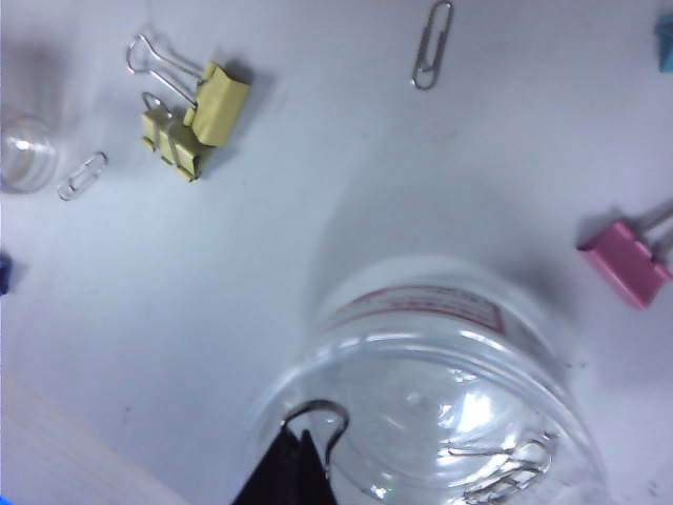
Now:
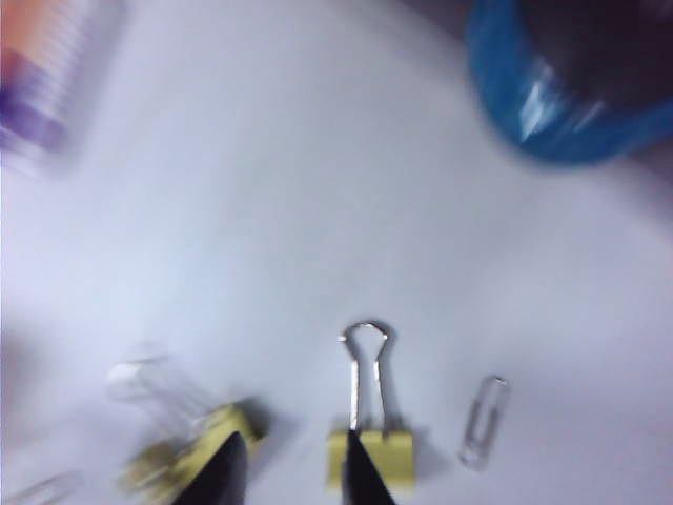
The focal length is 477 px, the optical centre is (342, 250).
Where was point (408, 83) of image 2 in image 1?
out of view
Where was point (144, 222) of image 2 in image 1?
out of view
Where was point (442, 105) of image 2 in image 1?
out of view
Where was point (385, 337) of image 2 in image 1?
out of view
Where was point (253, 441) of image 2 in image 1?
[239, 92]
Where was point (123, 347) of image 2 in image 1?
[125, 34]
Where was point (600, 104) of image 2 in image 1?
out of view
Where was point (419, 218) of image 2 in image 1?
out of view
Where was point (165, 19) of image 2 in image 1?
out of view
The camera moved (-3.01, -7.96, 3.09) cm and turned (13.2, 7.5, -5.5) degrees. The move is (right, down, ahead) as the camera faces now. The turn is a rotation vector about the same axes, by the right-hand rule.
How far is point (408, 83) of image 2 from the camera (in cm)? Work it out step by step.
Same point in image 1: out of view, so can't triangulate
Depth ≈ 14.7 cm
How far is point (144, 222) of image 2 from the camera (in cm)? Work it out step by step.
Same point in image 1: out of view, so can't triangulate
Depth ≈ 15.4 cm
